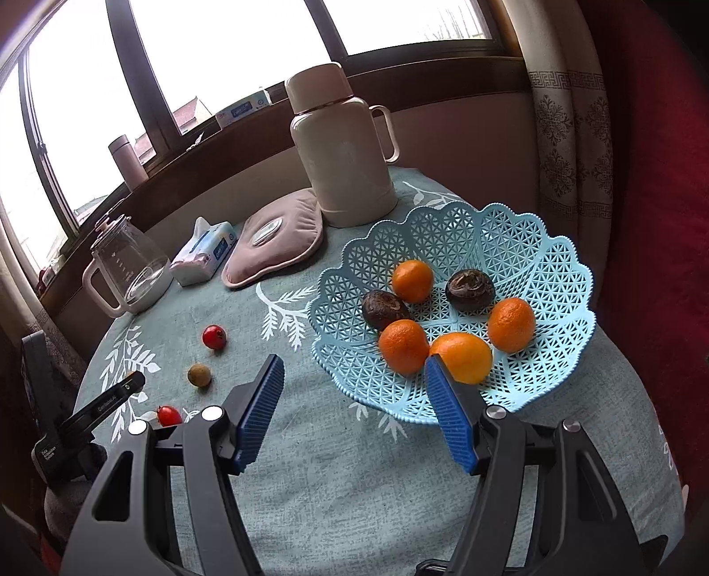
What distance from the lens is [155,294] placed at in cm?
46.2

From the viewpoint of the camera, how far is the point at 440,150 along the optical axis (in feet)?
2.030

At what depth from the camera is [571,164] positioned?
52.3 centimetres

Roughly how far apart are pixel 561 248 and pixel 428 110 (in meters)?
0.557

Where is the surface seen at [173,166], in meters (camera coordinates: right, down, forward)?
(-0.435, -0.294, 0.505)

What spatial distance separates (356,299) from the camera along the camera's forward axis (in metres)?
0.246

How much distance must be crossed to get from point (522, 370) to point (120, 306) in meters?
0.669

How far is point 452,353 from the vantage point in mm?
163

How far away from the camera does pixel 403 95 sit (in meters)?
0.523

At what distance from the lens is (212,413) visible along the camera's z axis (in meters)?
0.071

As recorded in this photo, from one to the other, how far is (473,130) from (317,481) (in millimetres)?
790

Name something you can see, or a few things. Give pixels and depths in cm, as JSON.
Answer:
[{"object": "pale blue lattice basket", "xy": [554, 266], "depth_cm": 17.9}]

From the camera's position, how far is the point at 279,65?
1.764 ft

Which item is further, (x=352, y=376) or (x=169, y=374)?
(x=169, y=374)

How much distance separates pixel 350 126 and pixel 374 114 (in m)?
0.298

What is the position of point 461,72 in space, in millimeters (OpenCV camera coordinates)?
(272, -546, 493)

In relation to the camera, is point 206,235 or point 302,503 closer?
point 302,503
